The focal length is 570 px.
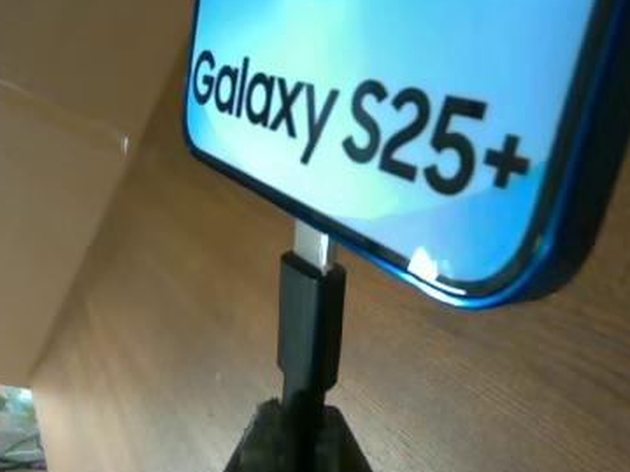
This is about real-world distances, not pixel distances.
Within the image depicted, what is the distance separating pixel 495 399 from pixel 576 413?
0.039m

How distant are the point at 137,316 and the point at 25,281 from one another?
29.7 cm

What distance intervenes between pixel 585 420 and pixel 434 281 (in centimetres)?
21.6

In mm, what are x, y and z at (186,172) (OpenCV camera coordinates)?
(-148, -73, 653)

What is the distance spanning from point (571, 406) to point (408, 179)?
0.725 feet

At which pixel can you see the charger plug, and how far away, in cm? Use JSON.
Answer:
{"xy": [309, 321], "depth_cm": 8.7}

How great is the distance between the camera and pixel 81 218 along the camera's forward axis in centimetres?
81.8

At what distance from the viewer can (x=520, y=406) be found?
0.844ft

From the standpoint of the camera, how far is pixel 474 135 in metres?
0.052

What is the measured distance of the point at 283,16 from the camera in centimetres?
7.6

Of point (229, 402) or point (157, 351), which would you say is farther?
point (157, 351)

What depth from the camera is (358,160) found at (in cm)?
6.4

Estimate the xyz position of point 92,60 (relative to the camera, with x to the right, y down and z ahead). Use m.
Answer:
(-0.298, -0.234, 0.748)

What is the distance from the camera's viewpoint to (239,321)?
463mm

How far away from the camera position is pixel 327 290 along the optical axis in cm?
8.7

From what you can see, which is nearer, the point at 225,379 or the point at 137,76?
the point at 225,379

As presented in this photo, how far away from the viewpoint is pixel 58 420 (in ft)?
2.297

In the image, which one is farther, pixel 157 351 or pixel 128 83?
pixel 128 83
